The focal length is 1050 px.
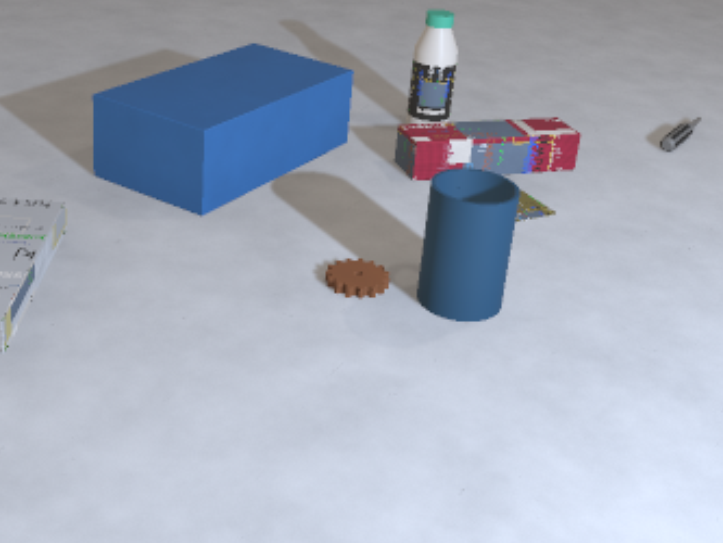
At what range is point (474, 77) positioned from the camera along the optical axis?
1349 millimetres

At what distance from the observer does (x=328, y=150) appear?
1.075 metres

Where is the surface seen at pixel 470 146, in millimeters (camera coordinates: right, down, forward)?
(108, -124, 1033)

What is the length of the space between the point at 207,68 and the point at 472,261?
39.4 centimetres

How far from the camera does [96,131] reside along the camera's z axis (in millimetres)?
949

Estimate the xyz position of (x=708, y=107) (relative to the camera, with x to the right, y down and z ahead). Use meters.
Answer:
(0.447, -0.210, 1.325)

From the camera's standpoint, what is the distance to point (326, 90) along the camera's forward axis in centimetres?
103.1

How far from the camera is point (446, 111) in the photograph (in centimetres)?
114.5

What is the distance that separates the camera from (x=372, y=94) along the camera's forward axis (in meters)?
1.250

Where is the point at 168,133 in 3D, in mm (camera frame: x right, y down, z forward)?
(-167, -119, 903)

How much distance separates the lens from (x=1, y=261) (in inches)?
30.17

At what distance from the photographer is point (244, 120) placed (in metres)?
0.926

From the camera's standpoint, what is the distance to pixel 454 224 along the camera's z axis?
766 millimetres

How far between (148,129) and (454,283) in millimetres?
316
